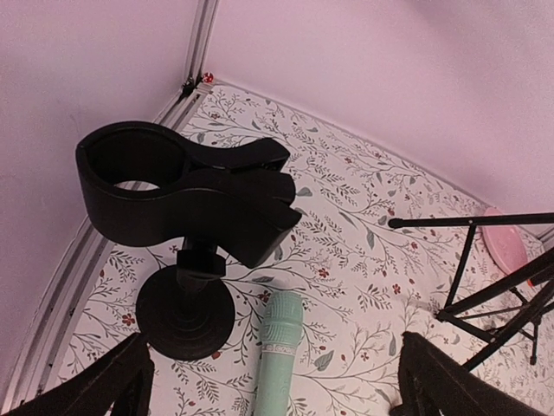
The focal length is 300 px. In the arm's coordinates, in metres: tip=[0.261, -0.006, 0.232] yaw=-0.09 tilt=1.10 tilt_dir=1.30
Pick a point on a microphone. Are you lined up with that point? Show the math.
Microphone: at (281, 331)
Spot straight below the gripper: (202, 374)
Error right in the image ≈ 0.074 m
Error up in the image ≈ 0.050 m
Image right, in the arm's axes = (cos(yaw), sin(yaw)) = (cos(-0.09), sin(-0.09)) = (0.996, -0.090)
Image up, in the arm's axes = (-sin(yaw), cos(yaw)) = (0.090, 0.996)
Move = error right × image right + error up × image up = 0.074 × (0.996, -0.090) + 0.050 × (0.090, 0.996) = (0.078, 0.043) m
Goal = tip + move = (0.261, -0.006) + (0.078, 0.043) = (0.339, 0.037) m
Length of the move = √(0.078² + 0.043²) = 0.089 m
Lined up (within 0.02 m)? 0.089 ≥ 0.02, so no
